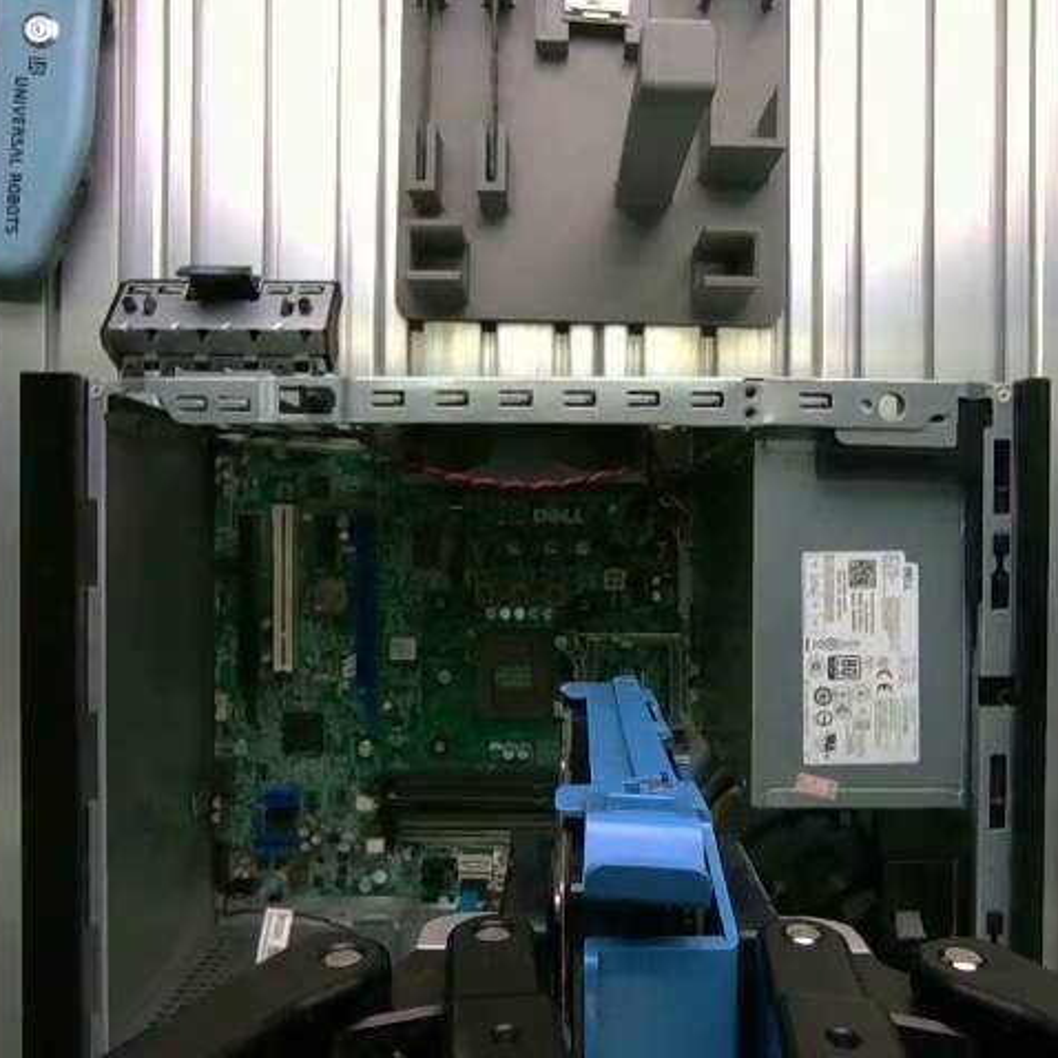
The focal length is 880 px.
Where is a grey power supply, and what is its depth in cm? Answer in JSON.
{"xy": [859, 680], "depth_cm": 31.7}
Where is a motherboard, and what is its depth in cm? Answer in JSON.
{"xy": [448, 640], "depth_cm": 45.5}
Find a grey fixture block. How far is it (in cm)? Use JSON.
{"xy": [592, 153], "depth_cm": 46.6}
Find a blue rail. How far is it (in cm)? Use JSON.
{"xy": [636, 851], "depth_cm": 12.0}
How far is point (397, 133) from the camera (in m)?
0.47
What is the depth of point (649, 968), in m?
0.11
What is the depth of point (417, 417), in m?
0.30
